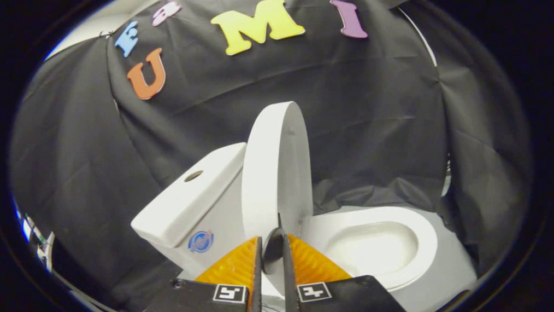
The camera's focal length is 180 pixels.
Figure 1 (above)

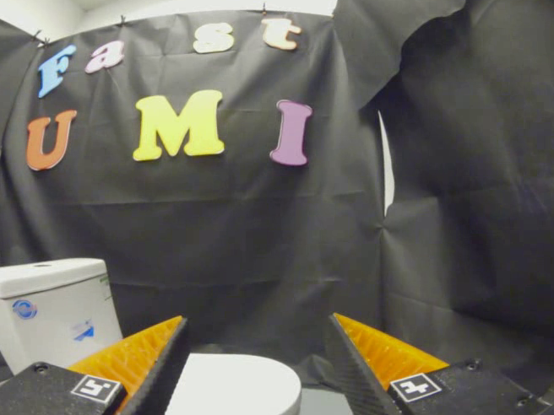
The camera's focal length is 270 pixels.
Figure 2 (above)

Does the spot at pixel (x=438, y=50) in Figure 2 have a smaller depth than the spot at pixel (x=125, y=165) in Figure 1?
yes
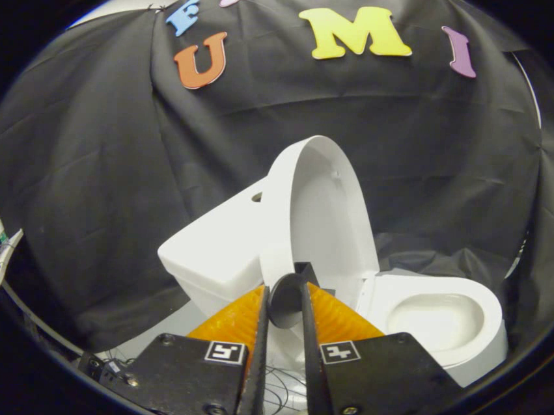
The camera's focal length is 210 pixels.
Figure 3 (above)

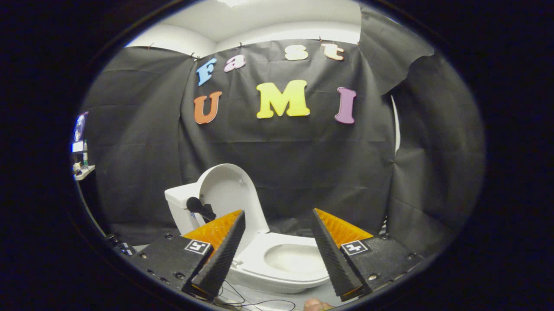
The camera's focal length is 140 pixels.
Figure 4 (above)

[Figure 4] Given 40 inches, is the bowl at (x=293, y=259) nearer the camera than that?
yes
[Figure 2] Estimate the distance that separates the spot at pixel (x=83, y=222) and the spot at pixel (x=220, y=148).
about 27.8 inches
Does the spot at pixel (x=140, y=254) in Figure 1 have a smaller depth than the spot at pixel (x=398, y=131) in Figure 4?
no
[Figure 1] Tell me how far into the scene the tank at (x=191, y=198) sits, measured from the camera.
about 10.0 inches
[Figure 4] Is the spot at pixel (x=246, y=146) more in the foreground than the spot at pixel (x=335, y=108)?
no
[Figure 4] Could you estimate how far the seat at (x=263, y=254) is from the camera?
about 16.4 inches
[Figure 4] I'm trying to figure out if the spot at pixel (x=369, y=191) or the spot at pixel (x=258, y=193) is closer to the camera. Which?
the spot at pixel (x=369, y=191)
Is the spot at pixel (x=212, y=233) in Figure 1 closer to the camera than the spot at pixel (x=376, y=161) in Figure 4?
yes
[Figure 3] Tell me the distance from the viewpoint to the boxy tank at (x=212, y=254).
about 7.4 inches
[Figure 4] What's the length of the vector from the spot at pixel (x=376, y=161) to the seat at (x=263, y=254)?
about 35.0 inches
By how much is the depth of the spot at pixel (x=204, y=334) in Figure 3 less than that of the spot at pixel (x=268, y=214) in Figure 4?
40.8 inches
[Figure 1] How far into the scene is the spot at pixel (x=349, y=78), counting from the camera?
about 28.7 inches
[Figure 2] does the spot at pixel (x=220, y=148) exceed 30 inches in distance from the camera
yes
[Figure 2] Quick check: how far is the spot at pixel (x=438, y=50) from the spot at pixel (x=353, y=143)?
about 21.8 inches
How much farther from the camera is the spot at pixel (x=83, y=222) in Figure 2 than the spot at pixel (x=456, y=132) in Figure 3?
15.9 inches
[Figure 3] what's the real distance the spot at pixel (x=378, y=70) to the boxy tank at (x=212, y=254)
about 33.5 inches
